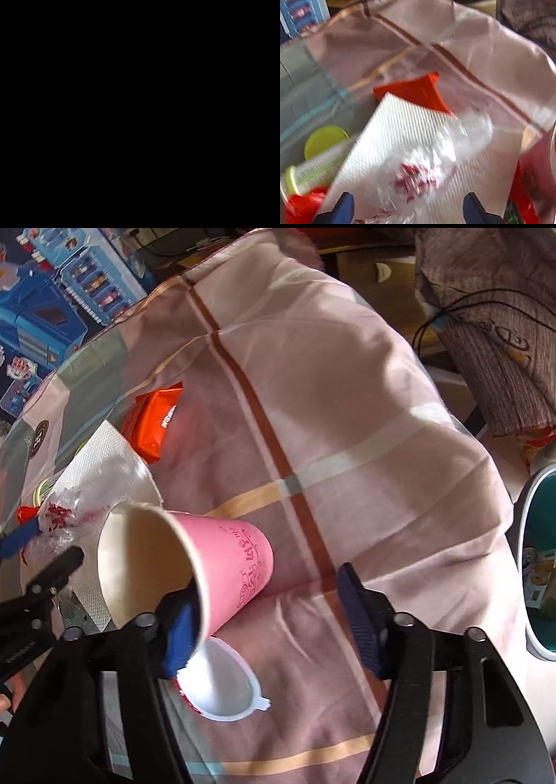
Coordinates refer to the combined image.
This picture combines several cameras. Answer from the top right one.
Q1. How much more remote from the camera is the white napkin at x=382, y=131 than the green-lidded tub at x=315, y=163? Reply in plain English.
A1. Roughly 2.3 centimeters farther from the camera.

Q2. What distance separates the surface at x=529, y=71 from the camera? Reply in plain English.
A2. The surface at x=529, y=71 sits about 25.7 centimeters away.

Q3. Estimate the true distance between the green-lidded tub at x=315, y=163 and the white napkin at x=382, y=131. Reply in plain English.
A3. roughly 6.2 centimeters

